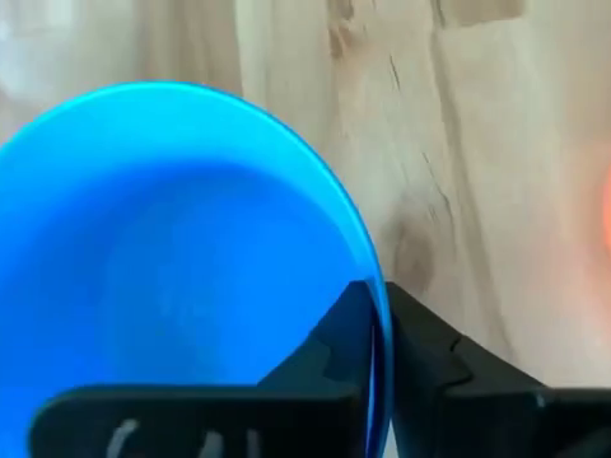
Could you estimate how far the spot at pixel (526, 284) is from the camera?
roughly 14.3 centimeters
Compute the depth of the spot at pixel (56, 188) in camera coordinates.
roughly 13.1 centimeters
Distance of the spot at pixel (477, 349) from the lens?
roughly 6.8 centimeters
